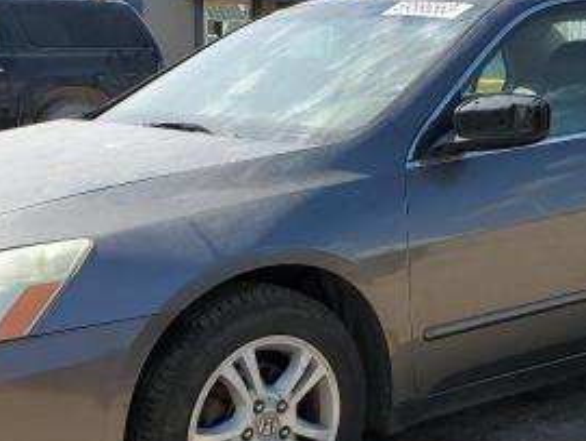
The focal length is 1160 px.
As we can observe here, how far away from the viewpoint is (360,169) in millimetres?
3488

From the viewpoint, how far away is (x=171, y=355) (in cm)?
304

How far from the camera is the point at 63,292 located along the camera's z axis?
2.90 m

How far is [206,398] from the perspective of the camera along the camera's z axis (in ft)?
10.4

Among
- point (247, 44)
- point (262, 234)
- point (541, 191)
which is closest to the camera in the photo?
point (262, 234)

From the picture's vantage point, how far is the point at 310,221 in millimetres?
3315

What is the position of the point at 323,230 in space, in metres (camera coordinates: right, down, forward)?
(0.09, 0.03, 3.33)

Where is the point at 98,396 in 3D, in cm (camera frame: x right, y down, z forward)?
(-49, 44, 290)

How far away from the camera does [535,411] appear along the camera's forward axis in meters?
4.44

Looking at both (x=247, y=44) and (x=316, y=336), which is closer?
(x=316, y=336)

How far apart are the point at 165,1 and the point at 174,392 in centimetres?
2108

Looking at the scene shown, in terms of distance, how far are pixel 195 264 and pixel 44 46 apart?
31.0 ft

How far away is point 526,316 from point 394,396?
59 cm

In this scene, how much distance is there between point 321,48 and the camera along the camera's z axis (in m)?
4.23

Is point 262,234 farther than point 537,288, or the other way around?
point 537,288

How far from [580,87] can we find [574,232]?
0.59m

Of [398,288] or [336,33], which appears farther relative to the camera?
[336,33]

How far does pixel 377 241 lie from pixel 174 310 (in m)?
0.72

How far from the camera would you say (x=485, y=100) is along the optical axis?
11.8 ft

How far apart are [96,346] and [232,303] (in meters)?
0.42

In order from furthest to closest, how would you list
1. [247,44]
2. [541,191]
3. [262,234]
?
[247,44] → [541,191] → [262,234]

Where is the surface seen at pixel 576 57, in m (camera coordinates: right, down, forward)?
(1.04, -0.60, 4.25)

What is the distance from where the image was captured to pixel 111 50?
12.4 m
